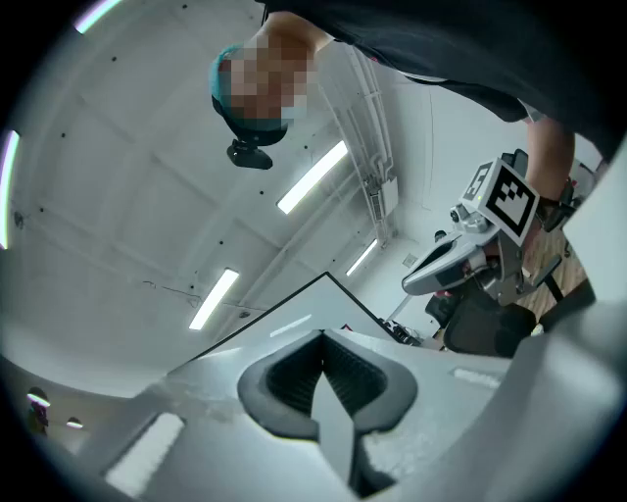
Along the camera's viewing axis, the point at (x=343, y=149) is 1.65 m out.
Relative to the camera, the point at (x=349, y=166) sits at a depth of 2.57 m.
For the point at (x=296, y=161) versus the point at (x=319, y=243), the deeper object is the point at (x=319, y=243).
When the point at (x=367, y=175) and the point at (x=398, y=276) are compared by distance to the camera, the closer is the point at (x=367, y=175).
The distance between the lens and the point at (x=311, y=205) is 2.69 m.
